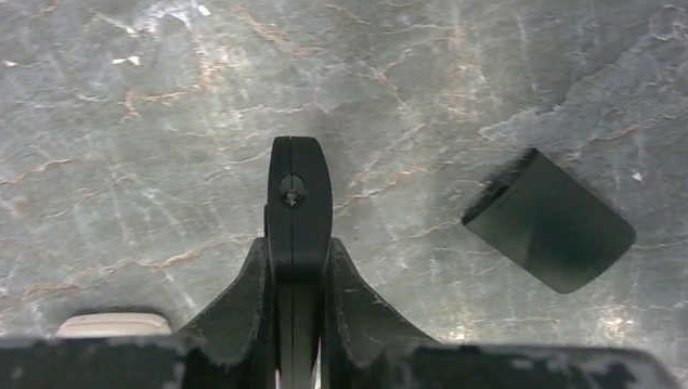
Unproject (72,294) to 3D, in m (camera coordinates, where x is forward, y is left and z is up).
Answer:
(0.206, 0.126, -0.046)

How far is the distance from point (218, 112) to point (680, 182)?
172 millimetres

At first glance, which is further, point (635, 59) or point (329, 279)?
point (635, 59)

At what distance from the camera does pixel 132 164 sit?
177 mm

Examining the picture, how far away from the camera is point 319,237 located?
101 millimetres

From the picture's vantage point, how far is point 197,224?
0.190 metres

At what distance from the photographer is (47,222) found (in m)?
0.189

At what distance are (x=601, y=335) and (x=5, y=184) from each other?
10.35 inches

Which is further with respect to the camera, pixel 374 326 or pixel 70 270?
pixel 70 270

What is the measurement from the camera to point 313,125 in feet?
0.560

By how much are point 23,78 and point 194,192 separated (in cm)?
7.5

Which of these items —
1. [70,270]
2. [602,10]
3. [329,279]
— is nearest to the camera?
[329,279]

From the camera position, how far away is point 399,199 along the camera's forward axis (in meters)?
0.184

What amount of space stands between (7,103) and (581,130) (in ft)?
0.694

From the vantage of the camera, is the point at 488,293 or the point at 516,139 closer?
the point at 516,139

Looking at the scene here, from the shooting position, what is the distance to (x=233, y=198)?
18.4 cm

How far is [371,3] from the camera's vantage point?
0.501 ft

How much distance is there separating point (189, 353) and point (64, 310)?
213 mm

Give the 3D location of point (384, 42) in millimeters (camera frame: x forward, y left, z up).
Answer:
(158, -13, 51)

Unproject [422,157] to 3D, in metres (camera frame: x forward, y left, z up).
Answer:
(0.177, -0.028, 0.014)

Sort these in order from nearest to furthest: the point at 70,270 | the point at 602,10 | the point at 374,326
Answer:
the point at 374,326
the point at 602,10
the point at 70,270

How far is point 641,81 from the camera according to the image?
6.48 inches

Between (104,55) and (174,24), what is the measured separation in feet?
0.095
